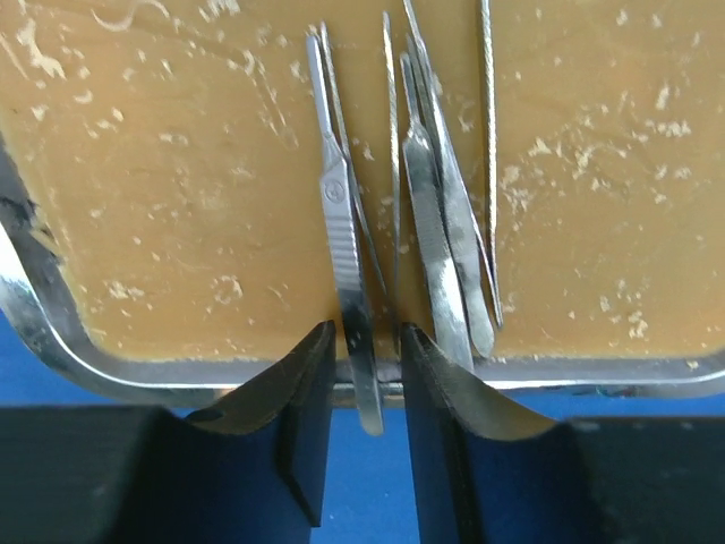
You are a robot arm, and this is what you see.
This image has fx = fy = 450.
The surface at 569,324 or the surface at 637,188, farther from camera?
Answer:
the surface at 569,324
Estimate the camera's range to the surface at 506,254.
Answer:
13.7 centimeters
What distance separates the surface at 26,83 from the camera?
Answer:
11.3 centimeters
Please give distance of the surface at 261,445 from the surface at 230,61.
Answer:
9.7 centimeters
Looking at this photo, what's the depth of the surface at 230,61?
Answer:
11.1 centimeters
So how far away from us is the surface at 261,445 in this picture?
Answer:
5.2 centimeters
